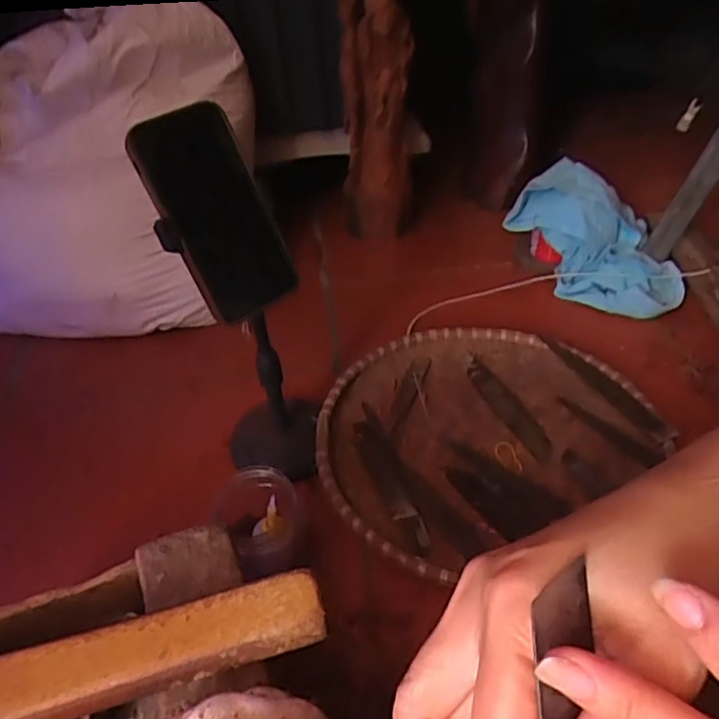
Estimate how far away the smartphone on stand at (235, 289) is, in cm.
53.9
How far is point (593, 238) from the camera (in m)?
0.742
